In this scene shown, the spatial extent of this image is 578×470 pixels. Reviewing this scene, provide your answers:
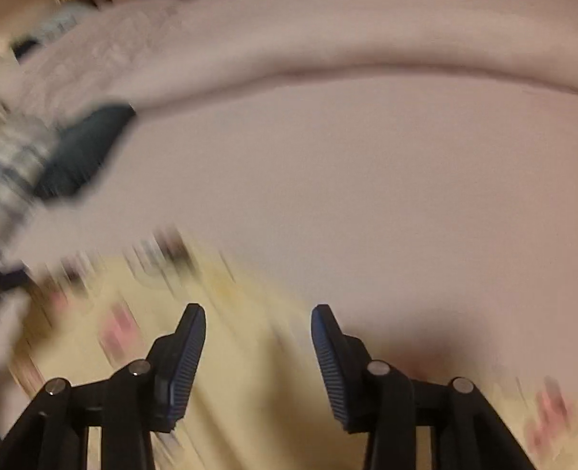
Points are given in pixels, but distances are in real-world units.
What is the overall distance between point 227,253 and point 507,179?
0.264m

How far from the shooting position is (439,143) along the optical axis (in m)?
0.252

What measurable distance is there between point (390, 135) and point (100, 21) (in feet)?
3.661

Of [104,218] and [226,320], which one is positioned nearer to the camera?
[226,320]

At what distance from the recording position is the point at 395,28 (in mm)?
299

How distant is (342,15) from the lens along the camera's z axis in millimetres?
342

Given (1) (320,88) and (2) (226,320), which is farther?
(1) (320,88)

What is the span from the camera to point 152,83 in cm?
47.1

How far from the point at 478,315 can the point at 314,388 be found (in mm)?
120

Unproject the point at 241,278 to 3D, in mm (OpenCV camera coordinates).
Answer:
(-38, 35, 234)

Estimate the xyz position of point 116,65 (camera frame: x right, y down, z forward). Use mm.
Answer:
(-513, -527, 670)

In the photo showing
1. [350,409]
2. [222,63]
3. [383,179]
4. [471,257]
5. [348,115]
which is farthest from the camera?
[222,63]

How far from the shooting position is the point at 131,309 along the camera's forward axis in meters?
0.248

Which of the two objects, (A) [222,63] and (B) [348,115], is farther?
(A) [222,63]

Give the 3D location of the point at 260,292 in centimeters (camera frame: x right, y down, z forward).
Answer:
(-2.2, 4.4, 22.2)

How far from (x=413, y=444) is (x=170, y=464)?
0.198 m

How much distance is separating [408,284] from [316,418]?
10.8 cm

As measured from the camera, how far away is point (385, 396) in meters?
0.066

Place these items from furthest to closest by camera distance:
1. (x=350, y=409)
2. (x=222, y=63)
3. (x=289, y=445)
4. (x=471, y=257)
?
(x=222, y=63)
(x=471, y=257)
(x=289, y=445)
(x=350, y=409)

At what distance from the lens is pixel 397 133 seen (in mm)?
276

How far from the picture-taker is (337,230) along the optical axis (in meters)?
0.233

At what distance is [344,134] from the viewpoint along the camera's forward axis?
0.982 feet

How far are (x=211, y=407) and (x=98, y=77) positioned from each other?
2.959ft
